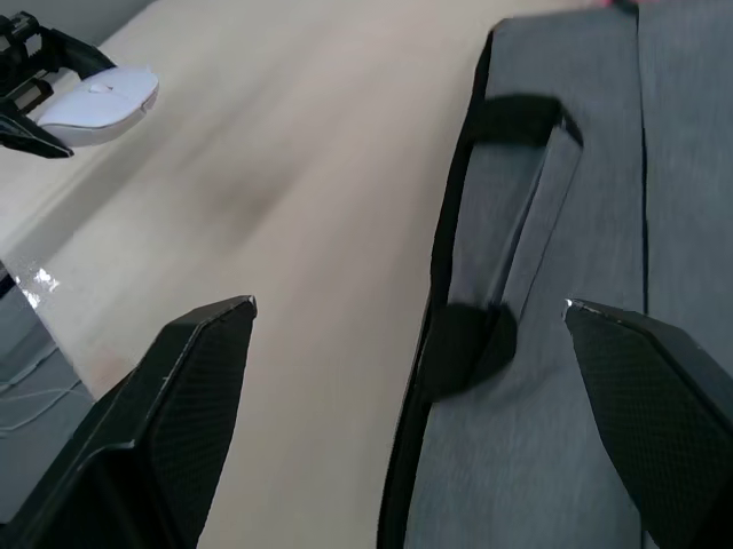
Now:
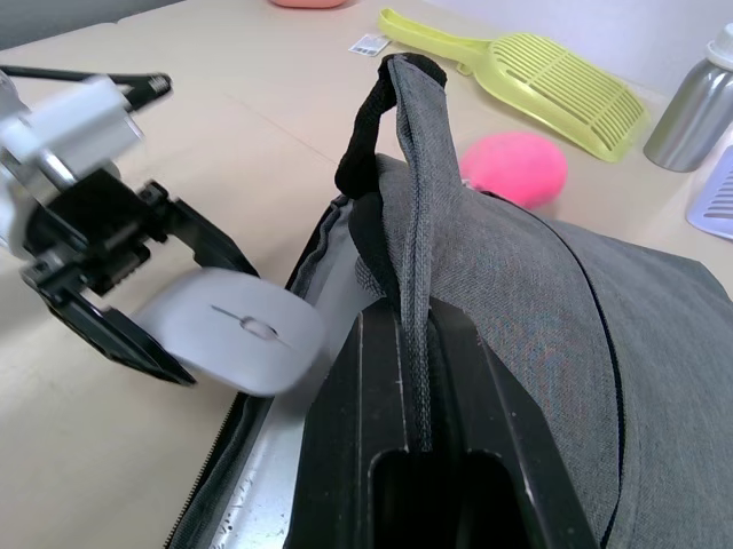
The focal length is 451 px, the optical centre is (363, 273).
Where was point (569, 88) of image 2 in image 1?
out of view
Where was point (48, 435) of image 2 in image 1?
[201, 301]
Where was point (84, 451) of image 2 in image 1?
hidden
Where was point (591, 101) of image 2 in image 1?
out of view
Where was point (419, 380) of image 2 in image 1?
on the gripper
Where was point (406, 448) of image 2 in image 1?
on the gripper
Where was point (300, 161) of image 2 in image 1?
[343, 44]
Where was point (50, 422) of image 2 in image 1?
[200, 293]
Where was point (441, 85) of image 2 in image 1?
out of view
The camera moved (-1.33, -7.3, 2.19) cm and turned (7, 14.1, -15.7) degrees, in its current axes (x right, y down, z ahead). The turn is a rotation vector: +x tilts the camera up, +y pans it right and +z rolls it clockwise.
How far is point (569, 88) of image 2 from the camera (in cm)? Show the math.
In image 1: out of view, so can't triangulate
Estimated depth ≈ 48.4 cm
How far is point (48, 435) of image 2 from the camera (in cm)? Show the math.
In image 1: (201, 301)
Lens distortion: small
Without the rotation = (201, 301) rotated by (-7, -14.1, 15.7) degrees = (49, 296)
Parallax in y = 296 - 435 = -139 px
Pixels from centre = 296 - 273 = 23 px
Depth = (focal length × move down - pixels from centre × move ahead) / parallax = (451 × (-7.3) - 23 × 2.19) / (-139) = (-3292.3 - 50.37) / (-139) = -3342.67 / (-139) = 24.0 cm
